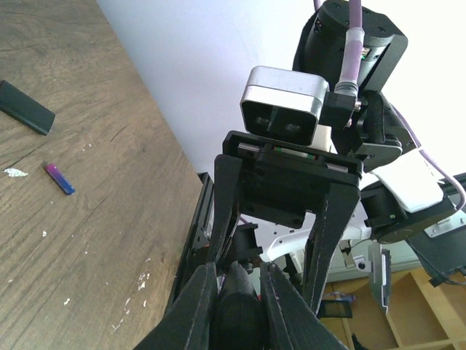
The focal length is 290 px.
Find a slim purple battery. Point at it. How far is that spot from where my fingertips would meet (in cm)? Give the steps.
Where the fingertips would meet: at (237, 281), depth ≈ 9.5 cm
Slim purple battery: at (54, 173), depth ≈ 34.0 cm
Ahead = object depth − fingertip depth = 34.0 − 9.5 = 24.5 cm
Right of the fingertips ≈ -21.9 cm
Down from the fingertips ≈ -4.0 cm
Total distance = √(ahead² + right² + down²) = √(24.5² + (-21.9)² + (-4.0)²) = 33.1 cm
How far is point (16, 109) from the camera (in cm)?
32.0
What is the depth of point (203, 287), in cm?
7.6
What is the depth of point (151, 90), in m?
0.711
